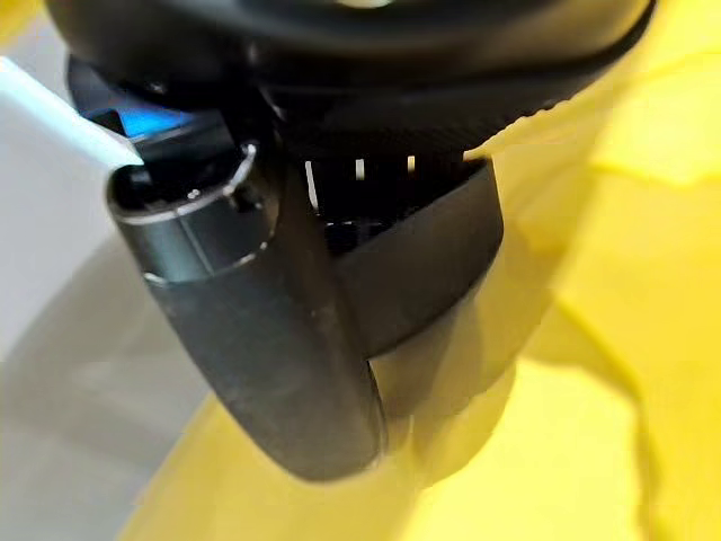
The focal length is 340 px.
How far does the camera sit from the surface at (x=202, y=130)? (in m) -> Approx. 0.052 meters.
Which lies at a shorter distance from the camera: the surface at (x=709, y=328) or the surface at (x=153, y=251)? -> The surface at (x=153, y=251).
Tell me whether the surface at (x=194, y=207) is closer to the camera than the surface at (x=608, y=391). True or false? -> True.
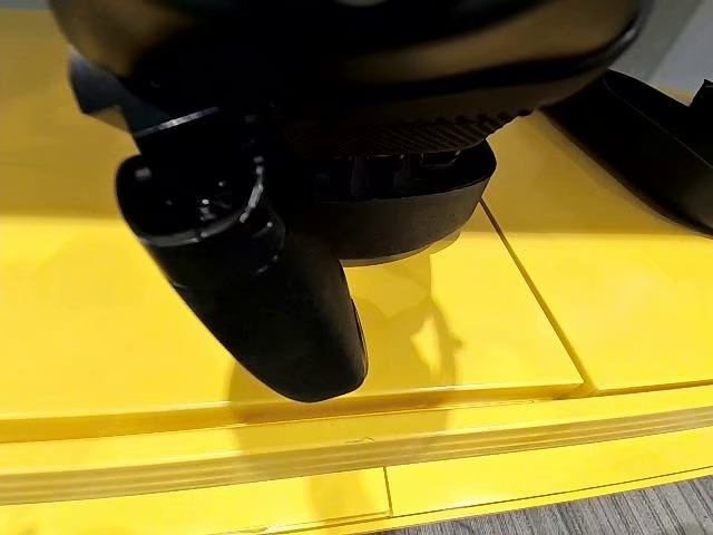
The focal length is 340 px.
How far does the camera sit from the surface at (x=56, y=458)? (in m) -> Approx. 0.098 meters.
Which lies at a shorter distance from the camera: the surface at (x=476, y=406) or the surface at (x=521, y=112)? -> The surface at (x=521, y=112).
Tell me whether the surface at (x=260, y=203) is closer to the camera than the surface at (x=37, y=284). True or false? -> True.
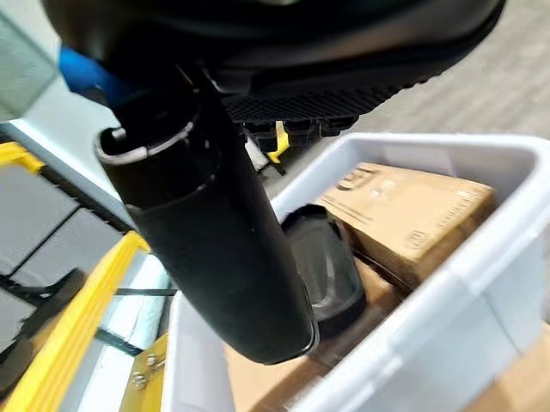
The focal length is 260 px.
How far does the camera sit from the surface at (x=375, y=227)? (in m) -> Approx. 0.354 meters.
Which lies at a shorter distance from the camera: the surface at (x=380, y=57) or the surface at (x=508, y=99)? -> The surface at (x=380, y=57).
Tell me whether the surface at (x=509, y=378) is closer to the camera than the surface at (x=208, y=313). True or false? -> False.
